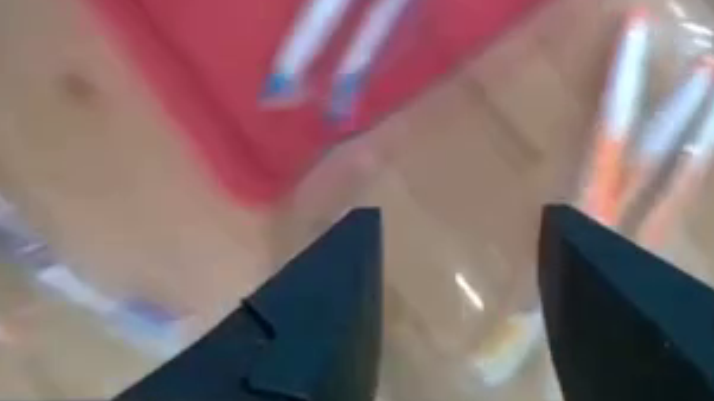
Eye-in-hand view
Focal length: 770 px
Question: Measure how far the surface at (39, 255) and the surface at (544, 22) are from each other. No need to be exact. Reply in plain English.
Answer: The distance is about 0.25 m.

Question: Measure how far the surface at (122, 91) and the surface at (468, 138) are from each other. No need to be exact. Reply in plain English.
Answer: The distance is about 0.16 m.

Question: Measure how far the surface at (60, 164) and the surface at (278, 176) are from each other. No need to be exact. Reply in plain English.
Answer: The distance is about 0.09 m.

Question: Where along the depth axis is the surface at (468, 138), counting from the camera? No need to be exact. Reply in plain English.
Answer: Roughly 0.35 m.

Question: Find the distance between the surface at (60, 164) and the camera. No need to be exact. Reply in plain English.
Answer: Its depth is about 0.35 m.

